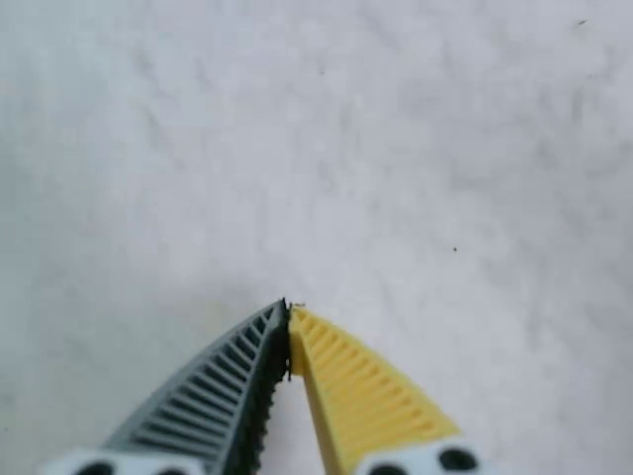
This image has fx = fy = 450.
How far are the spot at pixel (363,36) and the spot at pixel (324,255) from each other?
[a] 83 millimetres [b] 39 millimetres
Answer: [a]
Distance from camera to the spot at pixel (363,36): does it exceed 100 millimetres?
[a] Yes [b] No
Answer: [a]
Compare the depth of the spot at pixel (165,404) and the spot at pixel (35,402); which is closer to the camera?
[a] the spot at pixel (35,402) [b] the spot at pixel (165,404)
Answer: [b]
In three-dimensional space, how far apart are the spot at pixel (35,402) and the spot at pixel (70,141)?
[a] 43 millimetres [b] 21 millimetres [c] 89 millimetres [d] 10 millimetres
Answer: [c]
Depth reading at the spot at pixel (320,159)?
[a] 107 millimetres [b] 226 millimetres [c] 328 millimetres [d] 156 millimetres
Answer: [d]
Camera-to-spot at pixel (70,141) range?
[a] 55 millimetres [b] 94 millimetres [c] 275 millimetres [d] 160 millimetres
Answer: [d]
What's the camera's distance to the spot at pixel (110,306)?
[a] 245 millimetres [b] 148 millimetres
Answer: [b]
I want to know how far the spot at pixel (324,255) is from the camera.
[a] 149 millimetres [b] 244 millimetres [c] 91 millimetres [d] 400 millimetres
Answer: [a]
